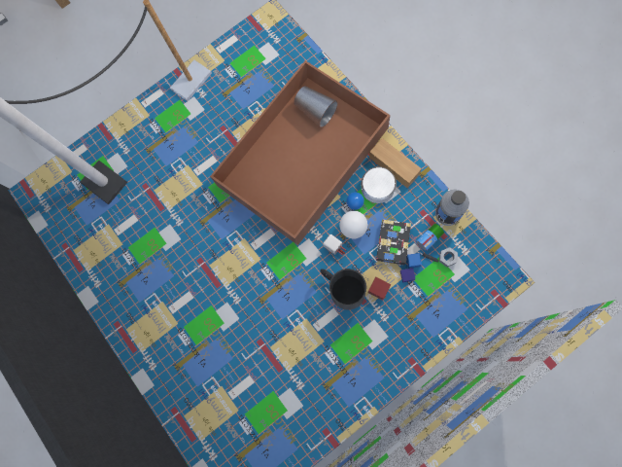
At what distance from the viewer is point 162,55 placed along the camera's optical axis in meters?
2.228

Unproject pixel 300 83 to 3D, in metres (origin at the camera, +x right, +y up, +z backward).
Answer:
(-0.027, 0.392, -1.371)

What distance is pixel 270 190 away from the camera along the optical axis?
1.323m

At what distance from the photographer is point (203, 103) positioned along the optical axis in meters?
1.398

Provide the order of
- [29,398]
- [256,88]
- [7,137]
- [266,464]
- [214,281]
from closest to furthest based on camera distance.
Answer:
[29,398] < [266,464] < [214,281] < [256,88] < [7,137]

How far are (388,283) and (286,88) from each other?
0.545 meters

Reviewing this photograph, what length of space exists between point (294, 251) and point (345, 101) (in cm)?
41.3

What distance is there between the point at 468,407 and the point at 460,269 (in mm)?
321

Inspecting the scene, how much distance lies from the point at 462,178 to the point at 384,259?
2.981 ft

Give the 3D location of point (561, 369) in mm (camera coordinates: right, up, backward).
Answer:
(865, -469, -1815)

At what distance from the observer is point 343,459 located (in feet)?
5.396

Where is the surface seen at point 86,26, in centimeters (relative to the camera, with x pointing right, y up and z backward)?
(-97.7, 90.1, -229.1)

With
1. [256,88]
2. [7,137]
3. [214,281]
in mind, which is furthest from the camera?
[7,137]

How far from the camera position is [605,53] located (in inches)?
81.87

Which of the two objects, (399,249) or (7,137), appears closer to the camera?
(399,249)

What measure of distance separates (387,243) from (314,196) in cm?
21.9

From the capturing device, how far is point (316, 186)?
131.6 centimetres

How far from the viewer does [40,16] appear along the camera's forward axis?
232.2 cm

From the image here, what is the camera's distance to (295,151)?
4.406 feet

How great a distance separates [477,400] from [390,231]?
418 millimetres

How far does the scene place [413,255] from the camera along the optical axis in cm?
123.1

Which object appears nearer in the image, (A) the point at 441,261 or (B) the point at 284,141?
(A) the point at 441,261
